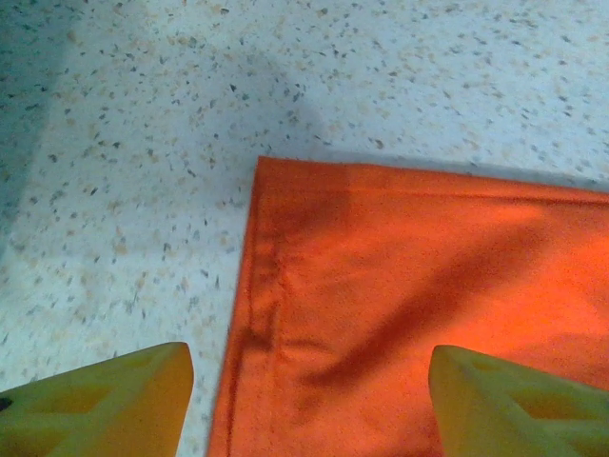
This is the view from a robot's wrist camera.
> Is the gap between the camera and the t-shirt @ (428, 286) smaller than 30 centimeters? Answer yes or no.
Yes.
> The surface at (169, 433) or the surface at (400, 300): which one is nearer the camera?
The surface at (169, 433).
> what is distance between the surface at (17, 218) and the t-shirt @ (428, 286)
17.0 centimeters.
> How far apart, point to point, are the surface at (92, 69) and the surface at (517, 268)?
19.5 centimeters.
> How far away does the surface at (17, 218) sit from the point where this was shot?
14.9 centimeters.
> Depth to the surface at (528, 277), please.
15.4 centimeters.
